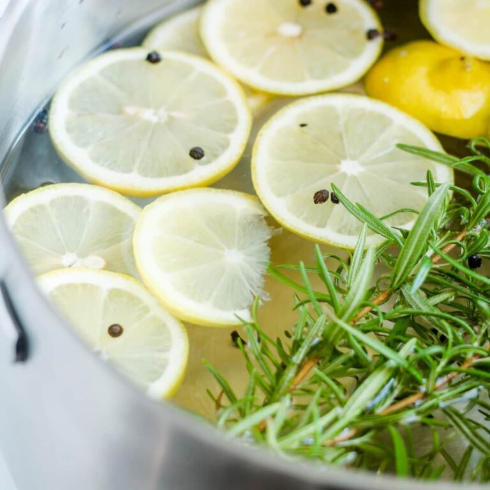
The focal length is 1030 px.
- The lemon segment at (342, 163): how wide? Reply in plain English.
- I'd say 6.0 centimeters.
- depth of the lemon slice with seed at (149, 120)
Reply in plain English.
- I'd estimate 31.9 centimeters.
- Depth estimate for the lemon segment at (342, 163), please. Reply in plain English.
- Around 31.3 centimeters.
